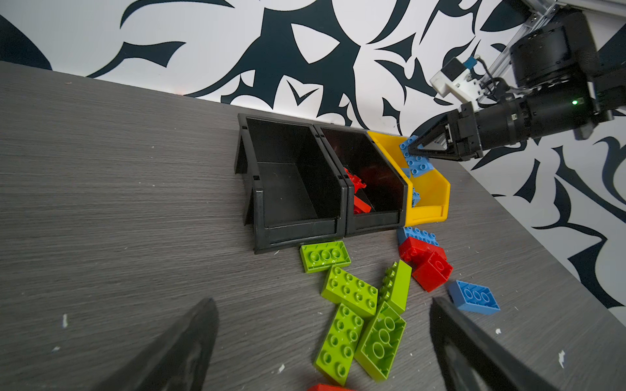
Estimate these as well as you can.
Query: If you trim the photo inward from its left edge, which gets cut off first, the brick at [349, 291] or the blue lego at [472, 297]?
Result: the brick
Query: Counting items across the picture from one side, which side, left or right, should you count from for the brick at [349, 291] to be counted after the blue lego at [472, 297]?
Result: right
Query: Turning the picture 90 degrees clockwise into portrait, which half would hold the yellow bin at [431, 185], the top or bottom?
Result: bottom
